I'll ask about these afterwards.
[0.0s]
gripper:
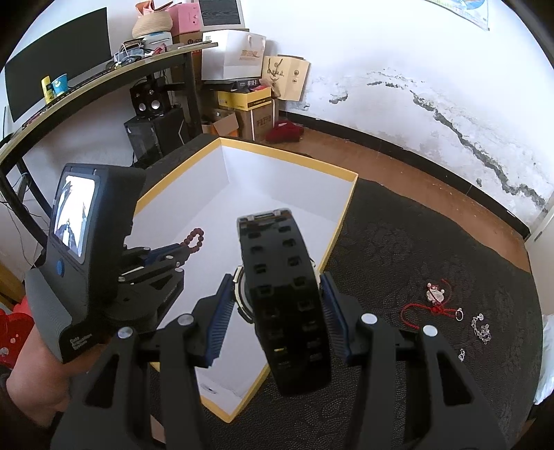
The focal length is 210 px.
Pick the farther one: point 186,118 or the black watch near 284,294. point 186,118
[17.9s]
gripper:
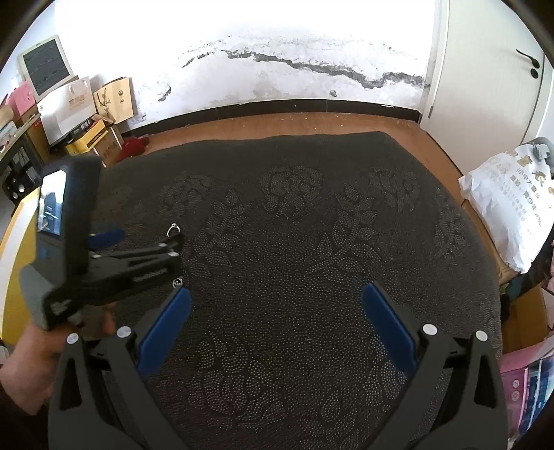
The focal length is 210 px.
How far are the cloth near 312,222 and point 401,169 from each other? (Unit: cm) 19.8
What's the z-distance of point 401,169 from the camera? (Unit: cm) 30.5
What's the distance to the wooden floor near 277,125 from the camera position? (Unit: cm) 127.6
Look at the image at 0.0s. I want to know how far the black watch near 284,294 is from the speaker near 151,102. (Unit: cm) 114.3
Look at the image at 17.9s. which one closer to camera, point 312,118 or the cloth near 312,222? cloth near 312,222
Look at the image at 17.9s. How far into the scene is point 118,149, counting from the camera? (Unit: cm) 118.3
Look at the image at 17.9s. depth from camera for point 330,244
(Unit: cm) 23.1
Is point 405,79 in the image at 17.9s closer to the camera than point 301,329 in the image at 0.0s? Nope.
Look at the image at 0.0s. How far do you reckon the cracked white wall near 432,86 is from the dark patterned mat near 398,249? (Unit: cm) 130.9
